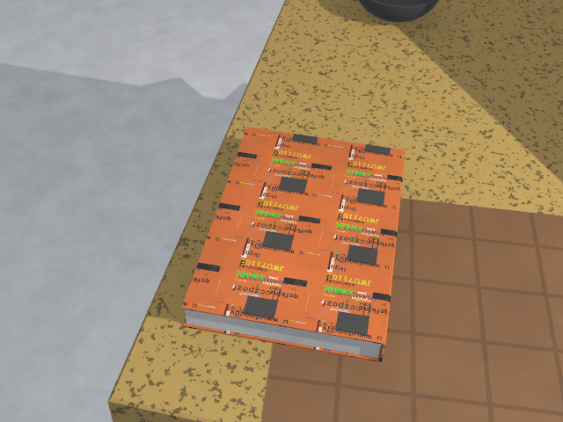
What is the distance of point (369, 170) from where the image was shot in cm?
54.5

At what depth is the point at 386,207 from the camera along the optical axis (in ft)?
1.694

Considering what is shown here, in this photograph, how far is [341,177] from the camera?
0.538 metres

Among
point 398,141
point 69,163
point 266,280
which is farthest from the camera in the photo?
point 69,163

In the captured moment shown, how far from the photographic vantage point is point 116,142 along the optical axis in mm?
1594

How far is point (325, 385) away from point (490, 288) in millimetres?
141

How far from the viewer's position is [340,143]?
56.6 cm

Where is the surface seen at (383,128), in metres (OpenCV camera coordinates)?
(0.087, -0.071, 0.615)

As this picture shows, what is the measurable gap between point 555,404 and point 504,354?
0.042 meters

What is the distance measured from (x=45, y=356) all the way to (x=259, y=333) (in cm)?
85.1

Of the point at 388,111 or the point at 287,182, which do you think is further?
the point at 388,111

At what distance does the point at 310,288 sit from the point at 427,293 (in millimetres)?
85

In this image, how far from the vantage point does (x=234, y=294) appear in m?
0.455

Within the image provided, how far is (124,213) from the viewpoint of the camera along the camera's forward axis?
4.724ft

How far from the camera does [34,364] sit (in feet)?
3.886

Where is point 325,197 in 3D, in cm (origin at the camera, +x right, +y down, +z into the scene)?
(3.2, -1.0, 52.2)

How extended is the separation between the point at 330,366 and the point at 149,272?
931 millimetres

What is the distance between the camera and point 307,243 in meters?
0.489

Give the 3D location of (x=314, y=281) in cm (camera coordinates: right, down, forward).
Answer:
(2.1, 4.6, 46.5)

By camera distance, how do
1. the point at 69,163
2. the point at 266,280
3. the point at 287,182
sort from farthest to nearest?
the point at 69,163 > the point at 287,182 > the point at 266,280

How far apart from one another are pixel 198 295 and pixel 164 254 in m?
0.929

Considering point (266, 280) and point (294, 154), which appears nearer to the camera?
point (266, 280)
